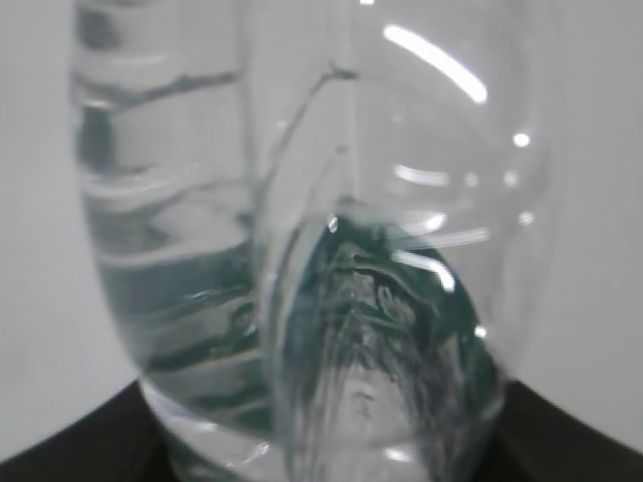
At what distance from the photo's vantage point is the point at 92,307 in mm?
299

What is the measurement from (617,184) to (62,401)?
0.33 meters

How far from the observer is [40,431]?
0.849 feet

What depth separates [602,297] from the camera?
0.892 feet

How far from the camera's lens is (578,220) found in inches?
10.79

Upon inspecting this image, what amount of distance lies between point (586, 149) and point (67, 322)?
30.5 centimetres

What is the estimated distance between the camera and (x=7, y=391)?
23.7 centimetres

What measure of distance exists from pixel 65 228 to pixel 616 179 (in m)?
0.30

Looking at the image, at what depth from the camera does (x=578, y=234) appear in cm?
27.4

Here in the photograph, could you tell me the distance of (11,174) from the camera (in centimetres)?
23.7

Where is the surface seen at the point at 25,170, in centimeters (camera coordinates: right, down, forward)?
(-14.7, -2.6, 24.5)

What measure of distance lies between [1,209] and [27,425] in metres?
0.11

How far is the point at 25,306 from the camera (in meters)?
0.25

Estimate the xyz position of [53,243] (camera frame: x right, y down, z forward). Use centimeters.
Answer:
(-14.5, 1.1, 26.6)

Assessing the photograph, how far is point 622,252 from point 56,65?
0.32 meters

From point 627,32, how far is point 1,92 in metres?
0.32

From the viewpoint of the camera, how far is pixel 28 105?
0.807 feet

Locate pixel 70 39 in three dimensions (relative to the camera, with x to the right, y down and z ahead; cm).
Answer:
(-14.0, -10.1, 27.4)
